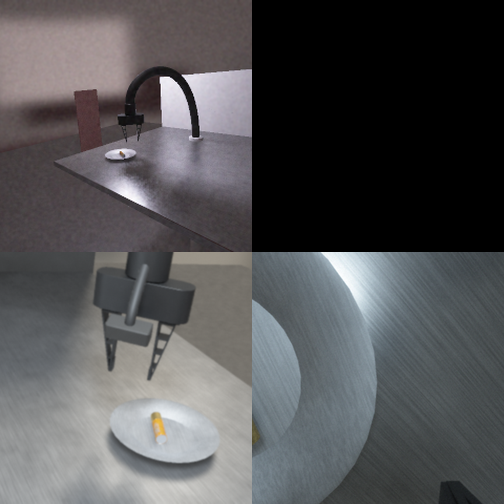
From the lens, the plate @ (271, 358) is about 169 mm away.
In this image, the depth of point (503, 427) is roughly 199 mm.
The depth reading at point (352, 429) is 173 mm.
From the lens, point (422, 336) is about 178 mm away.
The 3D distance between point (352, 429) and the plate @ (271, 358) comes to 55 mm.
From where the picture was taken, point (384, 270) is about 166 mm away.
